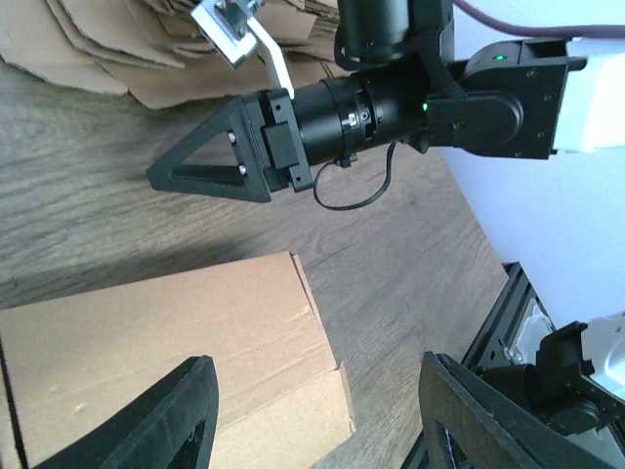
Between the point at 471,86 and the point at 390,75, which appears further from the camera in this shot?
the point at 390,75

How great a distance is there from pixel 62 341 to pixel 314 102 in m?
0.197

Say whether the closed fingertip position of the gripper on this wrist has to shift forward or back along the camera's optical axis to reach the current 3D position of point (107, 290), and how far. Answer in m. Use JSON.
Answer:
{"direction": "forward", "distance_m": 0.099}

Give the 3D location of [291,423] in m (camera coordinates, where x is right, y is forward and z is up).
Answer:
(-0.015, 0.230, -0.112)

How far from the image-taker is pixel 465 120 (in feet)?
0.769

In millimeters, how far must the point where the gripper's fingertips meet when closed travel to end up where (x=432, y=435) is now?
29

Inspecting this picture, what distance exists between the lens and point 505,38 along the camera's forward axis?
582mm

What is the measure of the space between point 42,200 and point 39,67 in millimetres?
95

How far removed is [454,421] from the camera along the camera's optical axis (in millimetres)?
74

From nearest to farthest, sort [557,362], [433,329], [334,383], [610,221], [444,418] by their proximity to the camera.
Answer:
[444,418]
[334,383]
[557,362]
[433,329]
[610,221]

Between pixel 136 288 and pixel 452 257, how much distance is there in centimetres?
44.8

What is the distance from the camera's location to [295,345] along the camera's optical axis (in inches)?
9.88

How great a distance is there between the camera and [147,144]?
11.79 inches

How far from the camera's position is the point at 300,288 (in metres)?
0.275

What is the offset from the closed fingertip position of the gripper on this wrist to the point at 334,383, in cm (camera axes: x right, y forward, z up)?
(1.2, 16.4, -6.4)

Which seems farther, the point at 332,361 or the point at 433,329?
the point at 433,329

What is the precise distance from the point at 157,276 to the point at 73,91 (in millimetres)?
149

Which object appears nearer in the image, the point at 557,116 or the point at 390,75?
the point at 557,116

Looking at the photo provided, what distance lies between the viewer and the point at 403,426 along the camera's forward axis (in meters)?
0.365

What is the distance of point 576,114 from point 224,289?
0.765ft

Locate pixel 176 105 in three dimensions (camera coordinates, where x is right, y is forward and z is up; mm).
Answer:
(-122, 331, 115)

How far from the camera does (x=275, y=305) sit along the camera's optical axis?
0.842 feet

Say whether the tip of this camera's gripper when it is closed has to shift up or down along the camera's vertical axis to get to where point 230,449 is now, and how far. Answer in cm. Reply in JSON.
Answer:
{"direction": "down", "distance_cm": 7.7}

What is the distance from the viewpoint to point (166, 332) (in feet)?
0.672

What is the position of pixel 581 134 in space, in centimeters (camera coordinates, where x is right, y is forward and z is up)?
(15.7, 22.4, 6.1)

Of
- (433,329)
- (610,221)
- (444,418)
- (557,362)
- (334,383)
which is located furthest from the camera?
(610,221)

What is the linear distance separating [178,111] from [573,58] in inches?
11.35
